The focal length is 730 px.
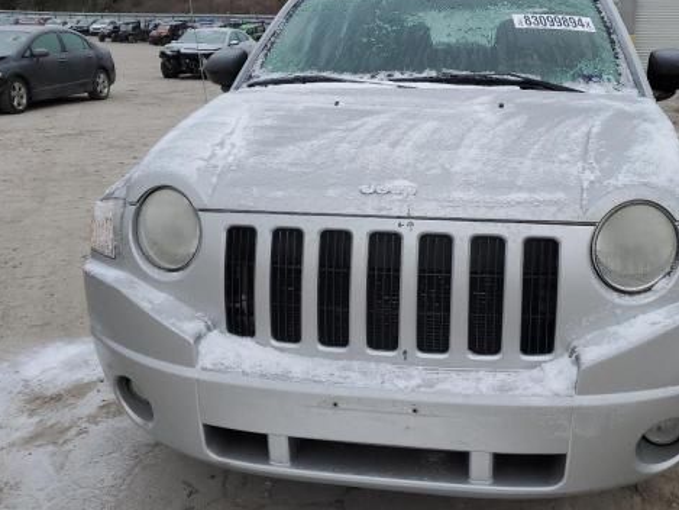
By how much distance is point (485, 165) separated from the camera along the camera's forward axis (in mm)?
2176

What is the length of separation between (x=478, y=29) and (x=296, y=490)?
2.13 metres

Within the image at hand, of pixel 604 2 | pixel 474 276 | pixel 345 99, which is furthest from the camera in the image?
pixel 604 2

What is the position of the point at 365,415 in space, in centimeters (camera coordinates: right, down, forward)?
(7, 43, 197)

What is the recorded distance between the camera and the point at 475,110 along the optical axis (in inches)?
103

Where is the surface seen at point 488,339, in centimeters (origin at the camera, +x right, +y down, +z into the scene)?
(41, 23, 200)

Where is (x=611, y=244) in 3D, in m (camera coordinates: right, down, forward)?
(0.75, -0.03, 1.97)

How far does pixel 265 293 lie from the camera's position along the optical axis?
210 centimetres

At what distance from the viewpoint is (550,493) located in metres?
1.95

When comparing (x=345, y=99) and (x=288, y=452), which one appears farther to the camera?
(x=345, y=99)

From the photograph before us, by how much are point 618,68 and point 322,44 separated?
1338 millimetres

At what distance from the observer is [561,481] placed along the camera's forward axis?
195cm

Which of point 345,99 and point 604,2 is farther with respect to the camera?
point 604,2

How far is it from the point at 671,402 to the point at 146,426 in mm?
1527

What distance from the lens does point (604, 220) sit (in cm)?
197

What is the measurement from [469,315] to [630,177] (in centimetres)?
62

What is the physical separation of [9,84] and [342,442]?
1210 centimetres

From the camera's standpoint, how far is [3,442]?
9.88 feet

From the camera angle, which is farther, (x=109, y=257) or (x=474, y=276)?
(x=109, y=257)

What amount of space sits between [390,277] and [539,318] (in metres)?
0.42

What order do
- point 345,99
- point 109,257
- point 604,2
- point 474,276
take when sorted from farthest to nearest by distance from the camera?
point 604,2 → point 345,99 → point 109,257 → point 474,276

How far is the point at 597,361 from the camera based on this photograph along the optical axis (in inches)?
73.9

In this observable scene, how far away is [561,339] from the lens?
6.44 feet
